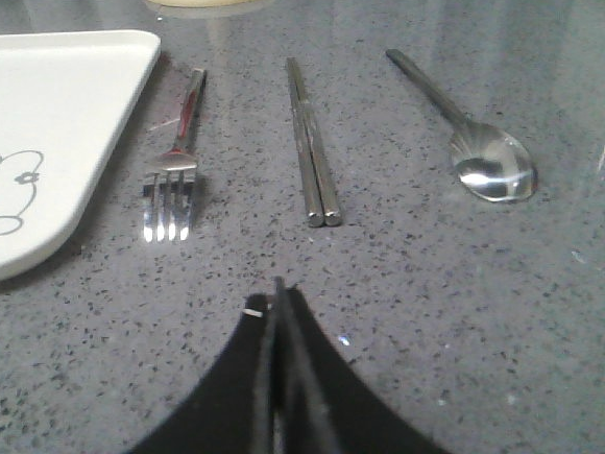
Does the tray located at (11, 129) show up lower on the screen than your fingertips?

Nope.

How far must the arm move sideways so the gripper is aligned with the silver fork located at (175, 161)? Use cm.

It's 4.7 cm to the left.

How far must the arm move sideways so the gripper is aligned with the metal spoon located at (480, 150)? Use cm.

It's 9.9 cm to the right.

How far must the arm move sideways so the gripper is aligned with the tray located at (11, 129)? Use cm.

It's 15.3 cm to the left.

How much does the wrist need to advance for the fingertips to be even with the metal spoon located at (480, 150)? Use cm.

It's 14.5 cm.

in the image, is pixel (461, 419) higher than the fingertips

Nope.

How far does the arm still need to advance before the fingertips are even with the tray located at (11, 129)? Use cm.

Something like 19.5 cm.

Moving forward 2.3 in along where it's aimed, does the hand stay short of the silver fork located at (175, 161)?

Yep.

